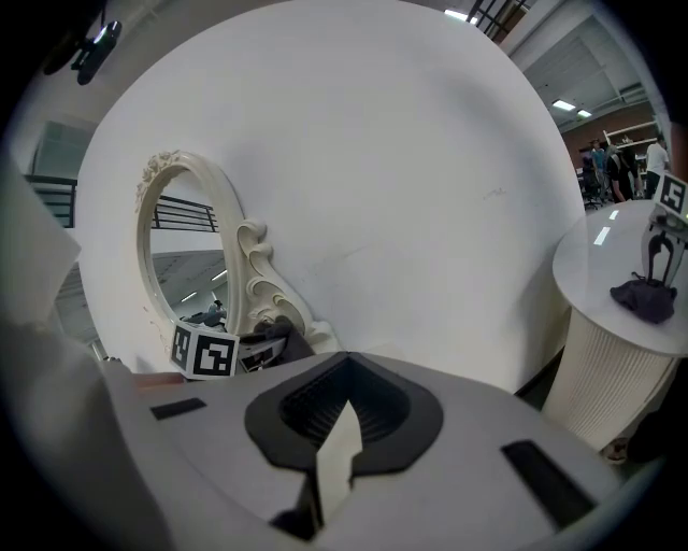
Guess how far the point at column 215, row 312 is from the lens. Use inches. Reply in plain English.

The distance between the lens and the point at column 215, row 312 is 45.1 inches.

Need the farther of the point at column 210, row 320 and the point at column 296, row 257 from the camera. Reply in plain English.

Between the point at column 210, row 320 and the point at column 296, row 257, the more distant from the lens is the point at column 210, row 320.

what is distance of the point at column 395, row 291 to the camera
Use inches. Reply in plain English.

Measured from the camera, the point at column 395, row 291 is 15.2 inches away.

